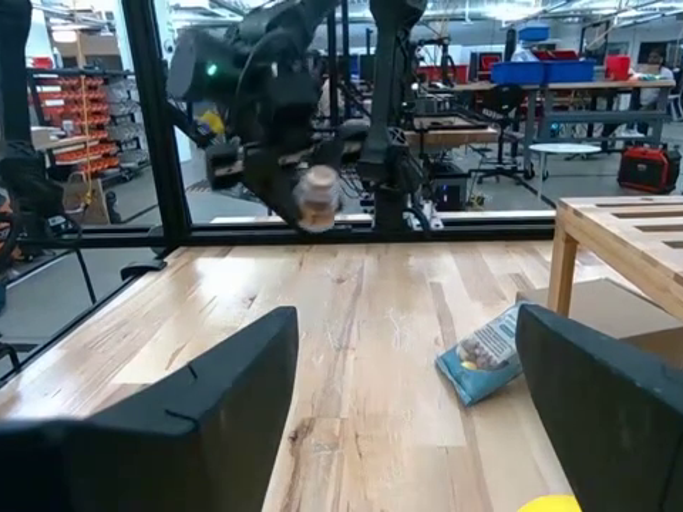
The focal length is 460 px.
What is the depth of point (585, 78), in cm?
398.3
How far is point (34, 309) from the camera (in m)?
2.585
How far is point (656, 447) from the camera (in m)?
0.064
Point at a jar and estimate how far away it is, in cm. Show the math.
Position in the image: (316, 196)
Edge pixels: (317, 165), (317, 232)
Apparent span = 232 - 165 = 67 px
Actual span: about 7.0 cm
Distance = focal length * actual span / apparent span = 460 * 7.0 / 67 = 48.1 cm
